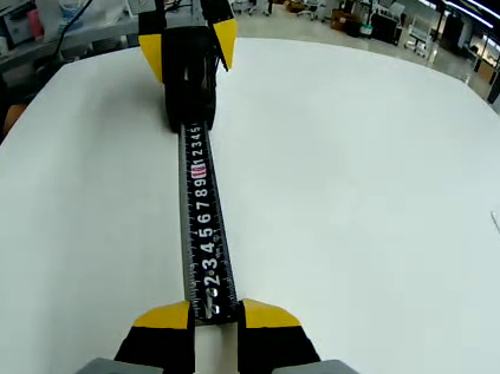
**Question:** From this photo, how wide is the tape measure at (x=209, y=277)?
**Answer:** Close to 25 mm.

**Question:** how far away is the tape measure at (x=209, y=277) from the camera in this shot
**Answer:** It's roughly 129 mm from the lens.

